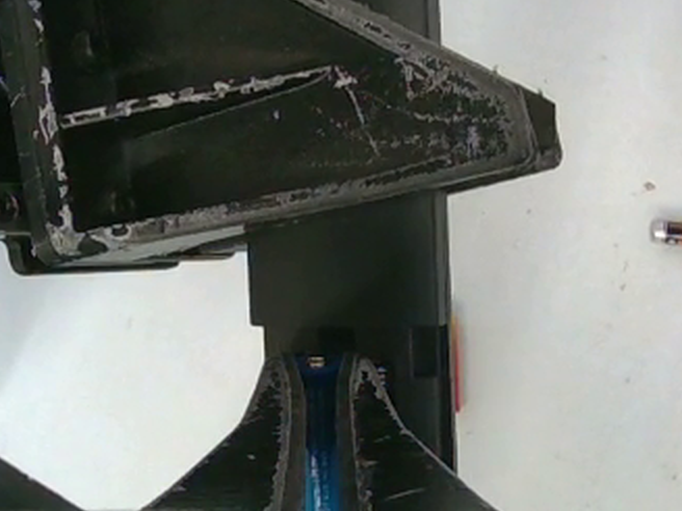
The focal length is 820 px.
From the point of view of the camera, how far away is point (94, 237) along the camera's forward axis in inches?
5.44

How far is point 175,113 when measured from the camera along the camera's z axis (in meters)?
0.143

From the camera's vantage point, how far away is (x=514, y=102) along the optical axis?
0.411ft

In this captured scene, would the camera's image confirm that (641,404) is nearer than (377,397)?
No

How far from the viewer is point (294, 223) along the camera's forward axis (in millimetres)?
146

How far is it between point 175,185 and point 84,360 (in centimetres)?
31.4

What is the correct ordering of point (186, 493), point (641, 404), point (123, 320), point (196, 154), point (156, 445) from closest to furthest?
point (186, 493)
point (196, 154)
point (641, 404)
point (156, 445)
point (123, 320)

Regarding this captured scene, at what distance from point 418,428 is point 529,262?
237mm

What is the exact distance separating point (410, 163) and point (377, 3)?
0.033m

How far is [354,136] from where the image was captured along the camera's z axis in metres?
0.132

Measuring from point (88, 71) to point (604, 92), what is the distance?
288 mm

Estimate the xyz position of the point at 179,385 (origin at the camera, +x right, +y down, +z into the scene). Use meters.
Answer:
(-0.082, 0.066, 0.409)

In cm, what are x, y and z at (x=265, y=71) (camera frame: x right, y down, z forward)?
(-1.3, -3.1, 13.8)

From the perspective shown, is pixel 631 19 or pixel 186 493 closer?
pixel 186 493

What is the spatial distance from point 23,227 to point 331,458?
8.0 centimetres

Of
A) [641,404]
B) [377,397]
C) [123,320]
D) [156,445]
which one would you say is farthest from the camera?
[123,320]

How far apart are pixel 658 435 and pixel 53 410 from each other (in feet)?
0.988

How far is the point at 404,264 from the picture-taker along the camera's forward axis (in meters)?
0.141

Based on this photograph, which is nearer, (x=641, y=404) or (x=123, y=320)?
(x=641, y=404)

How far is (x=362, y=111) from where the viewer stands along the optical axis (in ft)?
0.430

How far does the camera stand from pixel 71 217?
141 mm

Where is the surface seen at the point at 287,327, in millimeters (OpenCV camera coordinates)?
(-10, 13, 150)

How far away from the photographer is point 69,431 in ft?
1.387
